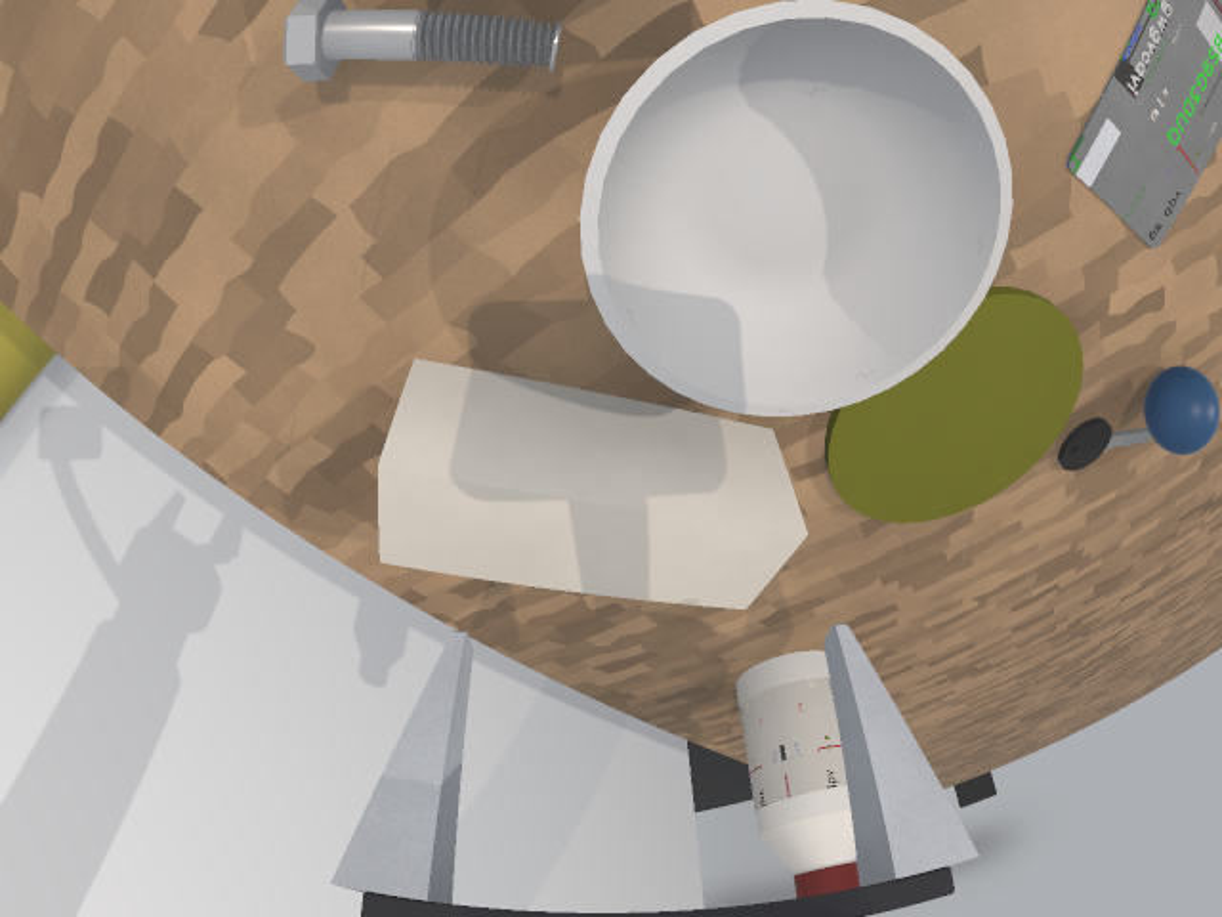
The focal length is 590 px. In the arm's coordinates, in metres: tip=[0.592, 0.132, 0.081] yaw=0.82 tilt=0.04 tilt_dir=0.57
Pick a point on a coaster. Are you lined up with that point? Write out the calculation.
Coaster: pixel (961, 415)
Where the gripper would land: (646, 570)
Error right in the picture ~ 0.098 m
Error up in the picture ~ 0.018 m
Picture right, in the arm's axes = (cos(yaw), sin(yaw)) = (cos(0.82), sin(0.82)) = (0.682, 0.731)
Picture up, in the arm's axes = (-sin(yaw), cos(yaw)) = (-0.731, 0.682)
Move = error right * picture right + error up * picture up = 0.098 * (0.682, 0.731) + 0.018 * (-0.731, 0.682) = (0.054, 0.084) m
Goal = tip + move = (0.592, 0.132) + (0.054, 0.084) = (0.646, 0.216) m
Length of the move = sqrt(0.054**2 + 0.084**2) = 0.100 m
Lined up (within 0.02 m)? 0.100 >= 0.02, so no
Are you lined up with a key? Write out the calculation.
Key: pixel (1095, 442)
Where the gripper would land: (646, 570)
Error right in the picture ~ 0.174 m
Error up in the picture ~ 0.004 m
Picture right, in the arm's axes = (cos(yaw), sin(yaw)) = (cos(0.82), sin(0.82)) = (0.682, 0.731)
Picture up, in the arm's axes = (-sin(yaw), cos(yaw)) = (-0.731, 0.682)
Move = error right * picture right + error up * picture up = 0.174 * (0.682, 0.731) + 0.004 * (-0.731, 0.682) = (0.116, 0.130) m
Goal = tip + move = (0.592, 0.132) + (0.116, 0.130) = (0.708, 0.262) m
Length of the move = sqrt(0.116**2 + 0.130**2) = 0.174 m
Lined up (within 0.02 m)? 0.174 >= 0.02, so no
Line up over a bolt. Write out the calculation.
Bolt: pixel (409, 37)
Where the gripper would land: (646, 570)
Error right in the picture ~ -0.041 m
Error up in the picture ~ 0.115 m
Picture right, in the arm's axes = (cos(yaw), sin(yaw)) = (cos(0.82), sin(0.82)) = (0.682, 0.731)
Picture up, in the arm's axes = (-sin(yaw), cos(yaw)) = (-0.731, 0.682)
Move = error right * picture right + error up * picture up = -0.041 * (0.682, 0.731) + 0.115 * (-0.731, 0.682) = (-0.112, 0.048) m
Goal = tip + move = (0.592, 0.132) + (-0.112, 0.048) = (0.480, 0.180) m
Length of the move = sqrt((-0.112)**2 + 0.048**2) = 0.122 m
Lined up before the move (within 0.02 m)? 0.122 >= 0.02, so no
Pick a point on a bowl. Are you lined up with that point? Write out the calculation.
Bowl: pixel (795, 209)
Where the gripper would land: (646, 570)
Error right in the picture ~ 0.032 m
Error up in the picture ~ 0.077 m
Picture right, in the arm's axes = (cos(yaw), sin(yaw)) = (cos(0.82), sin(0.82)) = (0.682, 0.731)
Picture up, in the arm's axes = (-sin(yaw), cos(yaw)) = (-0.731, 0.682)
Move = error right * picture right + error up * picture up = 0.032 * (0.682, 0.731) + 0.077 * (-0.731, 0.682) = (-0.034, 0.076) m
Goal = tip + move = (0.592, 0.132) + (-0.034, 0.076) = (0.558, 0.208) m
Length of the move = sqrt((-0.034)**2 + 0.076**2) = 0.083 m
Lined up (within 0.02 m)? 0.083 >= 0.02, so no
